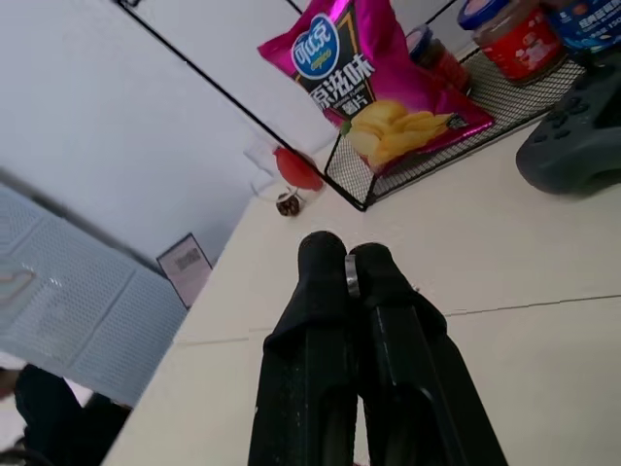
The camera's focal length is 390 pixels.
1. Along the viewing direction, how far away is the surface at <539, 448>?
About 17.6 cm.
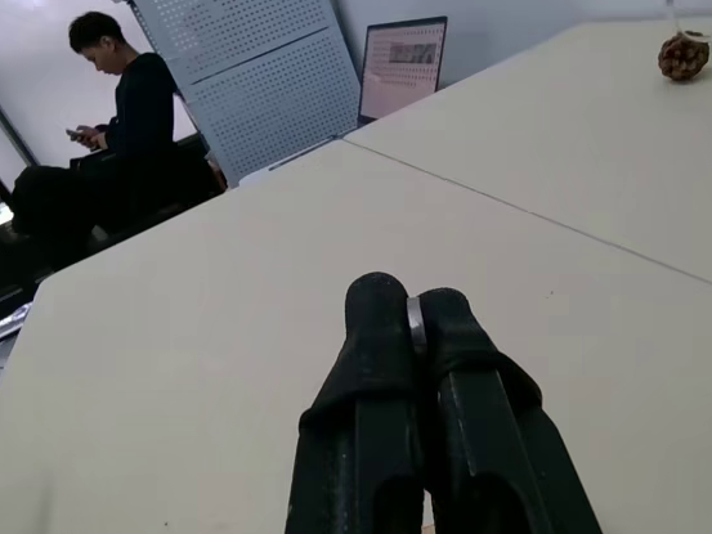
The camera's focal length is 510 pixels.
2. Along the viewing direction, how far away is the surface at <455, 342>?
About 7.6 cm.
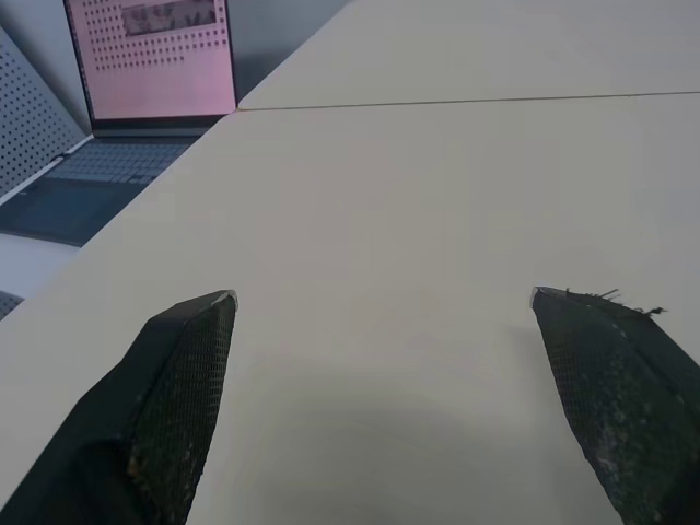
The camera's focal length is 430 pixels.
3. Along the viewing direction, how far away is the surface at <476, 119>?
About 22.7 cm.
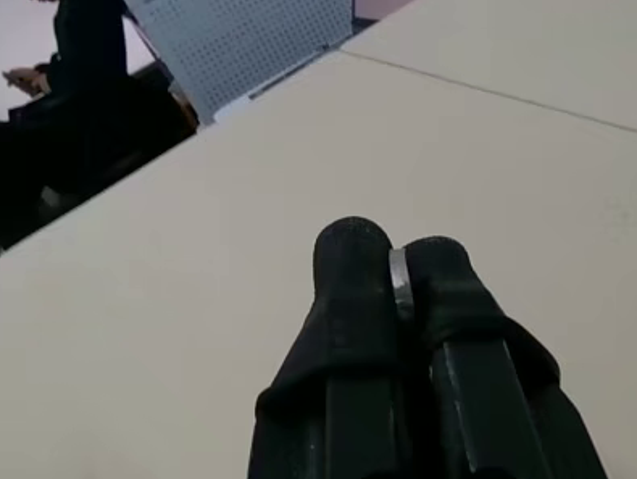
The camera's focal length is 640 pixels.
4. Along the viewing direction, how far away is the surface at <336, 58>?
About 64.2 cm.
